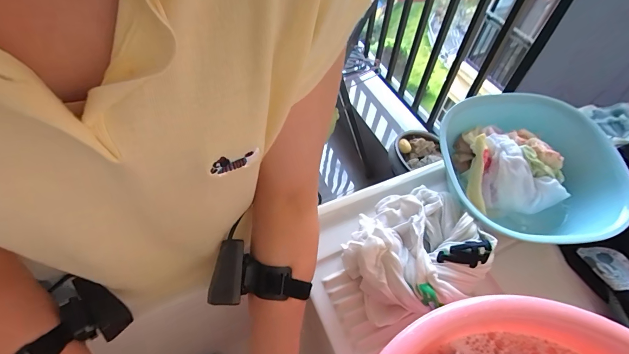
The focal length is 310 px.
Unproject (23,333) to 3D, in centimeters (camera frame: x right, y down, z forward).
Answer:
(-25.4, 13.6, 27.4)

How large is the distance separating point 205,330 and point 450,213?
1.436 feet

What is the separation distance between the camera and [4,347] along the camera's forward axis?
0.26 metres

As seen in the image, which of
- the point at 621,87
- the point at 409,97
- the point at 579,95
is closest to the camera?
the point at 621,87

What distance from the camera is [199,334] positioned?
0.53m

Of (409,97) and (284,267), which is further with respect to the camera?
(409,97)

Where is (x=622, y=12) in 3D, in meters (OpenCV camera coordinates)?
(0.753, -0.403, 0.767)

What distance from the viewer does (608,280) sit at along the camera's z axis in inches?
16.26

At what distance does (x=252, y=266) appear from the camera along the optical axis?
352mm

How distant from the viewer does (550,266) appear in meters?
0.47

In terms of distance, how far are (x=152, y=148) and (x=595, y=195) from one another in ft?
1.81

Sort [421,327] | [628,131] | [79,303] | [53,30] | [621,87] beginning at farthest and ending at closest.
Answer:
[621,87]
[628,131]
[79,303]
[421,327]
[53,30]

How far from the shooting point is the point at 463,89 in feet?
4.10

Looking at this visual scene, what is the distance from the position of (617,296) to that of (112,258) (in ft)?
1.91

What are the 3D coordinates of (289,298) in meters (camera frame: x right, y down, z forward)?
(-0.027, 0.134, 0.347)

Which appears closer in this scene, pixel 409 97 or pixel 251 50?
pixel 251 50

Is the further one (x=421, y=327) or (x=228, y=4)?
(x=421, y=327)

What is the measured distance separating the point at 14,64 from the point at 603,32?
117.1cm

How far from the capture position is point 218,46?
190mm

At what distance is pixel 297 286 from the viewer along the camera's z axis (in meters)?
0.35

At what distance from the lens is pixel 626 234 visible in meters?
0.44

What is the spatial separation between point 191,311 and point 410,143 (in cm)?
113.2

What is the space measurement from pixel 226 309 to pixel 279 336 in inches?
9.04
